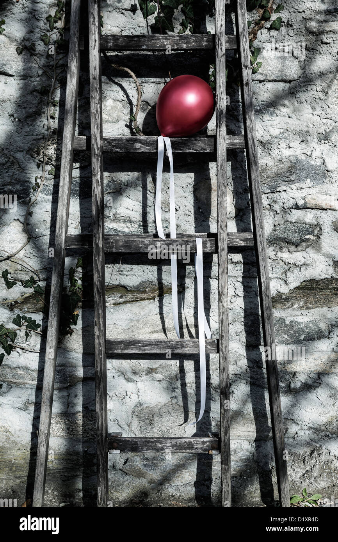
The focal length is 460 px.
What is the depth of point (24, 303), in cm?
163.8
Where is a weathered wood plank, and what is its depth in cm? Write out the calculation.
Position in the image: (152, 240)
Edges: (65, 241), (253, 240)
Size in the image = √((253 - 65)² + (241 - 240)²) = 188 px
Actual size ≈ 62.1 cm
Depth = focal length · actual size / size in the image = 460 · 62.1 / 188 = 151.9 cm
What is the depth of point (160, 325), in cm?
165.0
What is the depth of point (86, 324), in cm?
163.8
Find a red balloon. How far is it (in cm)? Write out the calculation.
Position in the image: (184, 106)
Edges: (164, 136), (202, 79)
Size in the image = √((202 - 164)² + (136 - 79)²) = 69 px
Actual size ≈ 21.6 cm
Depth = focal length · actual size / size in the image = 460 · 21.6 / 69 = 144.0 cm
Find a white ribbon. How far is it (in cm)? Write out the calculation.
Position in the image: (175, 268)
Edges: (159, 137), (201, 417)
Size in the image = √((201 - 159)² + (417 - 137)²) = 283 px
Actual size ≈ 93.8 cm
Depth = focal length · actual size / size in the image = 460 · 93.8 / 283 = 152.5 cm
